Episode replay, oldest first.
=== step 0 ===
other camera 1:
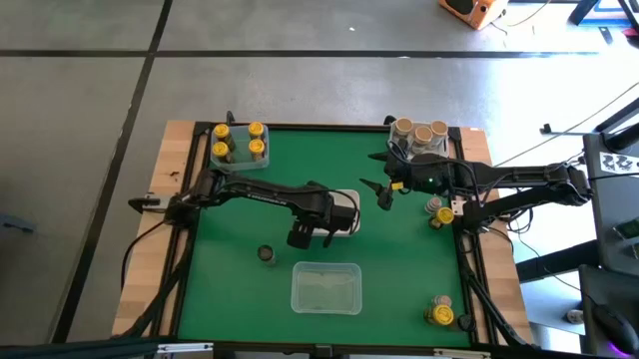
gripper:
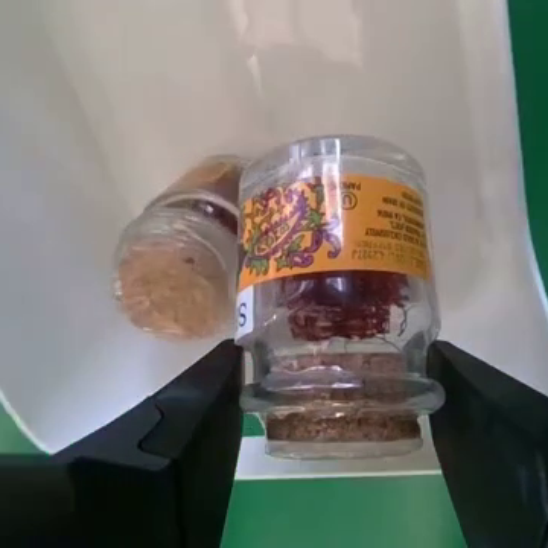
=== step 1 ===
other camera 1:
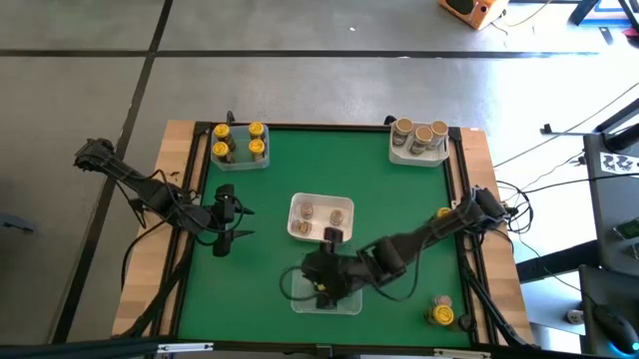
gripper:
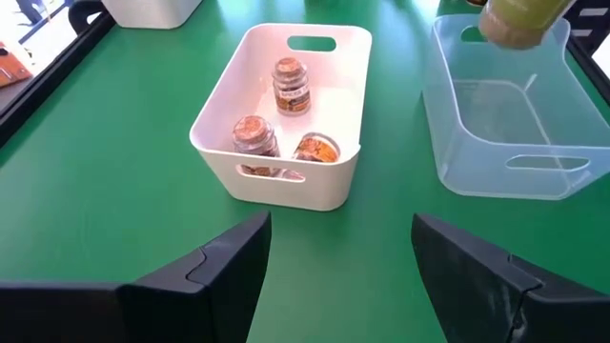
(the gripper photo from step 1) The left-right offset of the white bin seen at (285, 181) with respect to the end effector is 29 millimetres left.
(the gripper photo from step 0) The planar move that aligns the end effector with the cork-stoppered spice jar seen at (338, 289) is 2 millimetres left and 24 millimetres up.
